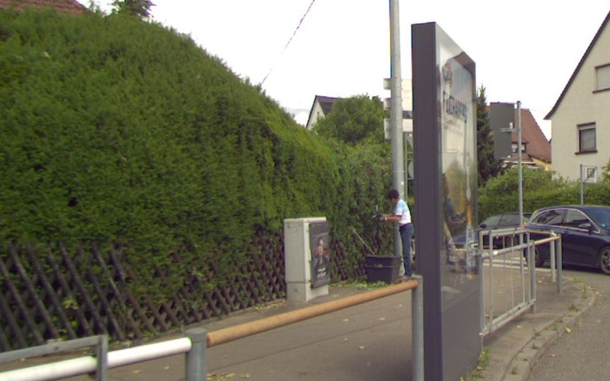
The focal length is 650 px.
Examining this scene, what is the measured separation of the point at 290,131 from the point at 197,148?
7.87 feet

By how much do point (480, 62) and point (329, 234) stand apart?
227 inches

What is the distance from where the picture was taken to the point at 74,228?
6.12 m

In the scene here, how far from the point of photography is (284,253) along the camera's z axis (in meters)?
9.32

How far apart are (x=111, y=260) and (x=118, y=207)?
1.54 ft

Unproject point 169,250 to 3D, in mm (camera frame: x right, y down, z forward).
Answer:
(-1315, 577, 6766)

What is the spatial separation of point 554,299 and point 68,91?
6590 mm

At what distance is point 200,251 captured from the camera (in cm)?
732

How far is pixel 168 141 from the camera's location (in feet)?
21.7

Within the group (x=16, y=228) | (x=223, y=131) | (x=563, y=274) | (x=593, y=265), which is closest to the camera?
(x=16, y=228)

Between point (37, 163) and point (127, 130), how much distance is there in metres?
0.78

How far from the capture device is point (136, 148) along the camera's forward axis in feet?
20.7

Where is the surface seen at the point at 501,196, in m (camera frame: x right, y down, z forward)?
(9.35, 0.26, 29.94)

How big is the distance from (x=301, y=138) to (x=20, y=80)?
4078mm

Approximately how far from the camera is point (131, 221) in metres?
6.30

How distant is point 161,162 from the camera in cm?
645

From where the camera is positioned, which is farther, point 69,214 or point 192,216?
point 192,216

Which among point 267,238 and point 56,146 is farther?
point 267,238

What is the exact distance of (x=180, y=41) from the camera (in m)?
7.35

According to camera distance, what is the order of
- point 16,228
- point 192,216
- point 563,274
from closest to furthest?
point 16,228
point 192,216
point 563,274

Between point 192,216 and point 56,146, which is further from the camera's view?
point 192,216

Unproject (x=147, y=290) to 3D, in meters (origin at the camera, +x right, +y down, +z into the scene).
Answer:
(-1.45, 0.90, 6.43)

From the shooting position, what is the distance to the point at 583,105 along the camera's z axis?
32079mm
